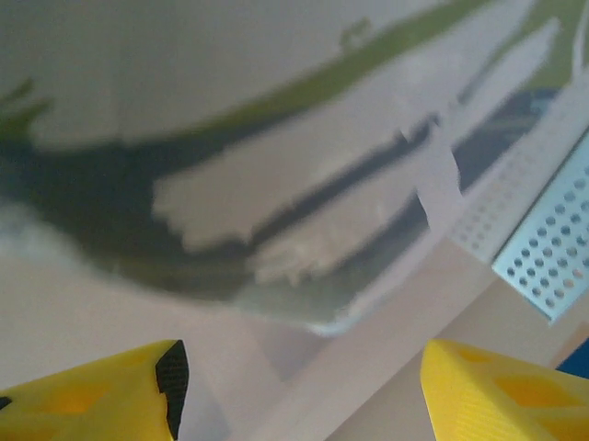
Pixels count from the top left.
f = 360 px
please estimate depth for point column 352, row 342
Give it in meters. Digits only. 0.299
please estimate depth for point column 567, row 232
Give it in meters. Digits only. 0.348
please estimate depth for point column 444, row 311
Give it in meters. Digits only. 0.448
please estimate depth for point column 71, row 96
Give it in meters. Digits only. 0.073
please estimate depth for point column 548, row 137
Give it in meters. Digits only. 0.279
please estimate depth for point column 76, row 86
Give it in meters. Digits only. 0.073
